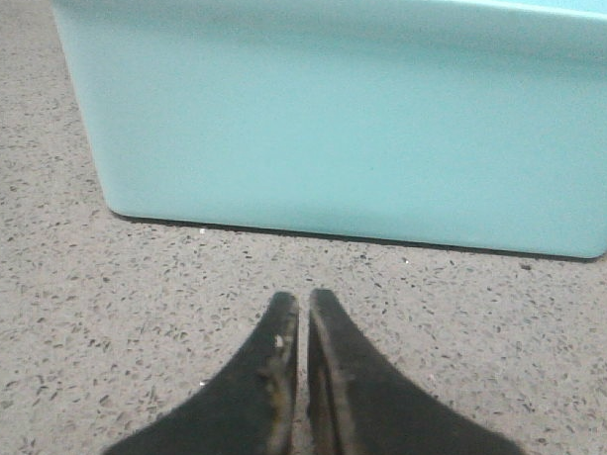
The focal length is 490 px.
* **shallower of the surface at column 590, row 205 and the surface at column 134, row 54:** surface at column 134, row 54
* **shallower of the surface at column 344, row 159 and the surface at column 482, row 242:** surface at column 344, row 159
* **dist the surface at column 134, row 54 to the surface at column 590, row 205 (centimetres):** 17.9
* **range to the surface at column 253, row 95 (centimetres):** 16.7
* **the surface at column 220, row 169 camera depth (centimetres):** 18.9
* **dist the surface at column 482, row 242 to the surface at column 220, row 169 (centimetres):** 11.6
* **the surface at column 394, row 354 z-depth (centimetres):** 17.3
